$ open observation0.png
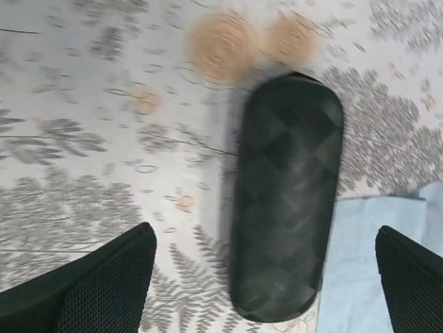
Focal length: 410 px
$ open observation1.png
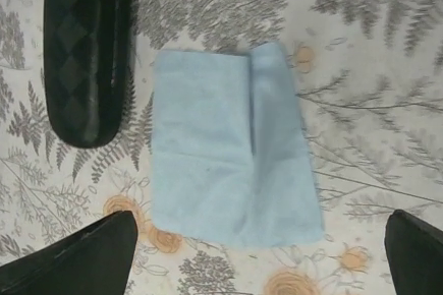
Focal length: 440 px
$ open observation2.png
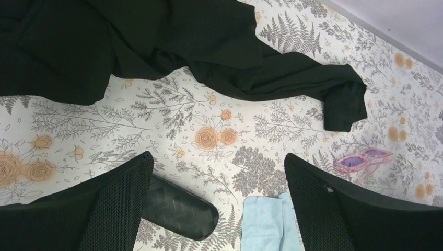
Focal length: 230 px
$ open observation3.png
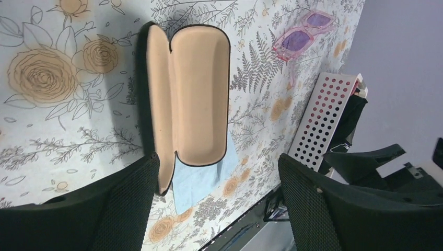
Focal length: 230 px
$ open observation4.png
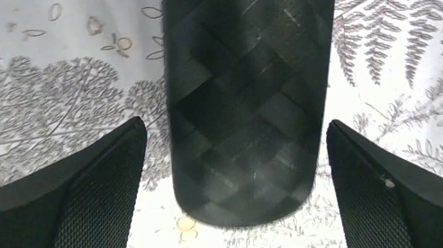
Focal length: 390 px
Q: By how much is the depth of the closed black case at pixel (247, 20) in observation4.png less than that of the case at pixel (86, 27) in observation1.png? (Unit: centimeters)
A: 17.0 cm
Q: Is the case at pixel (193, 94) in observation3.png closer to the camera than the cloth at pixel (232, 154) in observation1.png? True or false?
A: true
